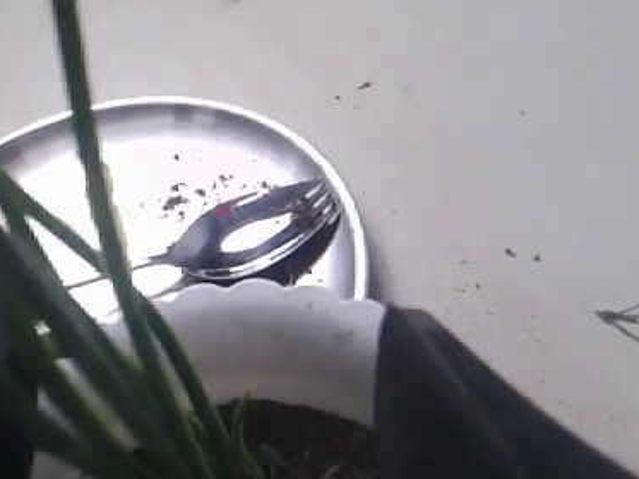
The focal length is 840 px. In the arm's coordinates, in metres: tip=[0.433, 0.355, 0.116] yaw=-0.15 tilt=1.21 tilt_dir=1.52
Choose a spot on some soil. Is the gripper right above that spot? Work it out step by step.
Soil: at (316, 455)
Spot straight below the gripper: below the picture
Gap right in the picture ≈ 0.006 m
Gap up in the picture ≈ 0.029 m
Picture right, in the arm's axes = (cos(yaw), sin(yaw)) = (cos(-0.15), sin(-0.15)) = (0.989, -0.149)
Picture up, in the arm's axes = (-sin(yaw), cos(yaw)) = (0.149, 0.989)
Move = gap right × picture right + gap up × picture up = 0.006 × (0.989, -0.149) + 0.029 × (0.149, 0.989) = (0.010, 0.028) m
Target = tip + move = (0.433, 0.355) + (0.010, 0.028) = (0.443, 0.383) m
Distance to move = √(0.010² + 0.028²) = 0.030 m
Lined up (within 0.02 m)? 0.030 ≥ 0.02, so no
